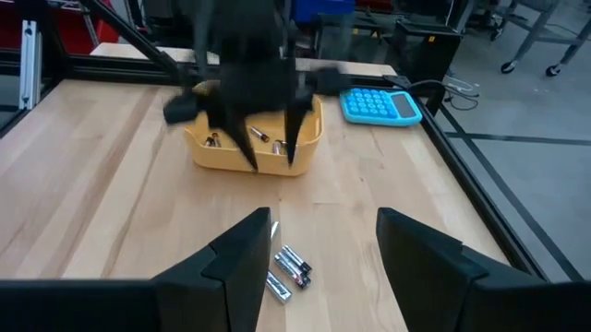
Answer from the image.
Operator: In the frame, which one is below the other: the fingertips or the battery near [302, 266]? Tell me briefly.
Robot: In the frame, the battery near [302, 266] is below the fingertips.
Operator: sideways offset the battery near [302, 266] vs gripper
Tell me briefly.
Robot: Just about 0.4 cm left.
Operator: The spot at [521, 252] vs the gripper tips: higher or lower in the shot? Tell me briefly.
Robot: The spot at [521, 252] is lower in the shot.
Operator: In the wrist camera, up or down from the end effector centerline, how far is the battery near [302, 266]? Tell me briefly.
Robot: Jog 17.5 cm down.
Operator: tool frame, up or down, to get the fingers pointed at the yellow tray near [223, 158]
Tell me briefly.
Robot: The gripper should go down.
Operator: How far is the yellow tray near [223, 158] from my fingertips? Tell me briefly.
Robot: Looks like 34.7 cm.
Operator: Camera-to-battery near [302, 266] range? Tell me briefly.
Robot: 34.9 cm or so.
